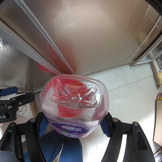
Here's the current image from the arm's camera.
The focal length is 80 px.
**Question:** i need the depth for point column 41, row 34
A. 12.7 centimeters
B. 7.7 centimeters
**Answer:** A

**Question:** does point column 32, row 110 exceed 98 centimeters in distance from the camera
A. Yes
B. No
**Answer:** B

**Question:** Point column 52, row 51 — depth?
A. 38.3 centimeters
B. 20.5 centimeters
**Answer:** B

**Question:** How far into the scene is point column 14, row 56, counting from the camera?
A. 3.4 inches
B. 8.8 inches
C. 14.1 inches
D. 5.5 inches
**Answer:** D

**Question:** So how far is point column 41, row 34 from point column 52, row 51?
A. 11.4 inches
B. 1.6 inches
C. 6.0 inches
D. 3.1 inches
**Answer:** D

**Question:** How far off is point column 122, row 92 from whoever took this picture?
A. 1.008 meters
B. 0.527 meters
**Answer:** B

